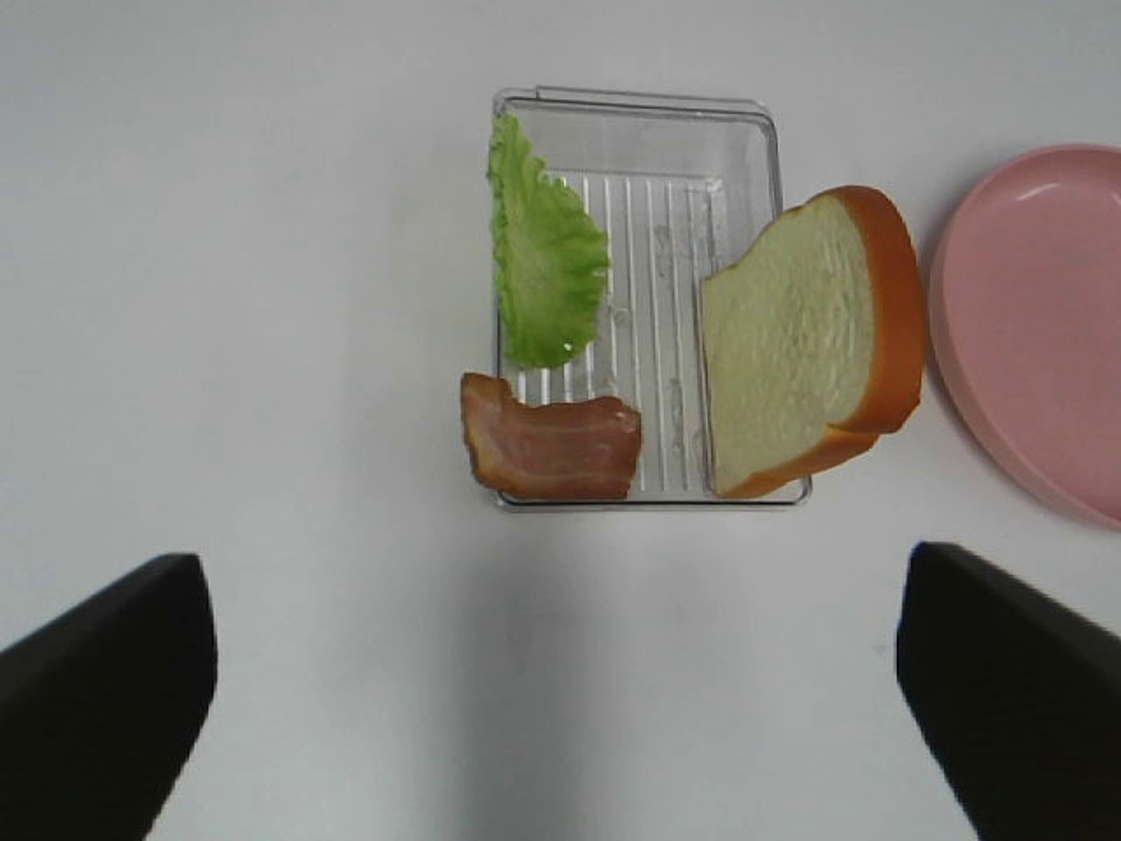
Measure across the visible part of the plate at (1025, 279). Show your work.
Real size: about 17.6 cm
Edge pixels: (1025, 155), (1025, 487)
Size in the image = 487 - 155 = 332 px
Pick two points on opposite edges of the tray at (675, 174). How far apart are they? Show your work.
Real size: about 19.6 cm
Edge pixels: (643, 95), (655, 507)
Size in the image = sqrt((655 - 643)^2 + (507 - 95)^2) = 412 px
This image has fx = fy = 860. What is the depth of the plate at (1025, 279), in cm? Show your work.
Distance = focal length * real size / size in the image = 860 * 17.6 / 332 = 45.6 cm
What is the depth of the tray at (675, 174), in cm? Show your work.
Distance = focal length * real size / size in the image = 860 * 19.6 / 412 = 40.9 cm
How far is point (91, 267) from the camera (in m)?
0.39
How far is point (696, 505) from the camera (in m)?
0.40
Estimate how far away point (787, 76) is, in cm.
48.3
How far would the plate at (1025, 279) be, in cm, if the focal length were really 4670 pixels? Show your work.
Distance = focal length * real size / size in the image = 4670 * 17.6 / 332 = 247.6 cm
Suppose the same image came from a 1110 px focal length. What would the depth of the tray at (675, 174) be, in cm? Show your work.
Distance = focal length * real size / size in the image = 1110 * 19.6 / 412 = 52.8 cm
